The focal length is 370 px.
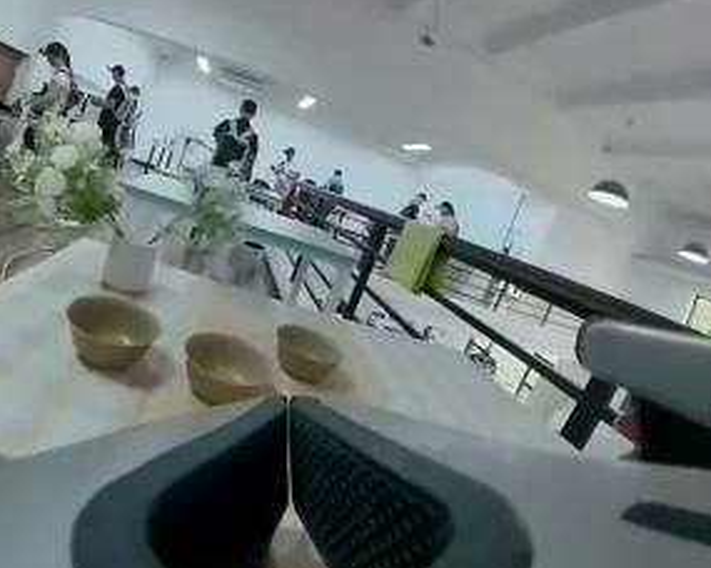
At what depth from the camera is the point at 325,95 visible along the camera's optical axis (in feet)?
13.573

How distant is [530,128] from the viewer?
190.51 inches

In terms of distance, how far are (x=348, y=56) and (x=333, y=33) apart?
327 mm

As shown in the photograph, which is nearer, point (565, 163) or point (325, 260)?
point (325, 260)

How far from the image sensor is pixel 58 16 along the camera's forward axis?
9.020ft

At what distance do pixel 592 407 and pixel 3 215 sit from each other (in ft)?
11.423

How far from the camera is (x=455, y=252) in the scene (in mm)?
1405

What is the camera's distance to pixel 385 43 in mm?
4046

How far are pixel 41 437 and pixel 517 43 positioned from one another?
5091 millimetres

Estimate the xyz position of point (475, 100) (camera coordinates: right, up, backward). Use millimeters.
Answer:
(1638, 2322, -4552)

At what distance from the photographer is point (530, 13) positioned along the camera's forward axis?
3382 millimetres

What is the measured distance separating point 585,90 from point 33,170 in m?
5.796

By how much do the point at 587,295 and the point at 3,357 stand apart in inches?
42.46

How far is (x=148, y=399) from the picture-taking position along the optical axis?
0.362 metres

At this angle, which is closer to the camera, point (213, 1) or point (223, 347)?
point (223, 347)

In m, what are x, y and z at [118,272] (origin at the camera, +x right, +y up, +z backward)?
(-0.381, 0.008, -0.535)

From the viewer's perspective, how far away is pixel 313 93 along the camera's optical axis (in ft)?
13.439

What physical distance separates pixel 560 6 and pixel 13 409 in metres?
4.752

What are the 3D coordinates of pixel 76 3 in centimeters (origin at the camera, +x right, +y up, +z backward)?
(-310.4, 316.2, -278.0)

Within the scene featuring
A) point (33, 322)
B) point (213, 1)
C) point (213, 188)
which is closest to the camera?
point (33, 322)

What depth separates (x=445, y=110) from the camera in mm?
4527

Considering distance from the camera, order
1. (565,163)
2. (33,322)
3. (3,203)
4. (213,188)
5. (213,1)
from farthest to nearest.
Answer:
(565,163) > (213,1) > (3,203) > (213,188) > (33,322)
